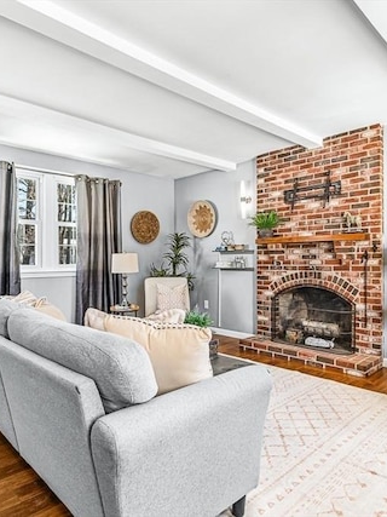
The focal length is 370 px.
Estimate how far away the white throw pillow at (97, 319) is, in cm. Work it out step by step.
Edge pixels: (84, 316), (105, 322)
True span ≈ 10.7 cm
Span in pixels = √((105 - 84)² + (322 - 316)²) = 22 px
Distance from the camera = focal length · true span / span in pixels = 370 · 10.7 / 22 = 180.0 cm
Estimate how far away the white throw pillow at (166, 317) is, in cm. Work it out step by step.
Edge pixels: (145, 317), (186, 317)
True span ≈ 23.1 cm
Span in pixels = 186 - 145 = 41 px
Distance from the camera = focal length · true span / span in pixels = 370 · 23.1 / 41 = 208.5 cm
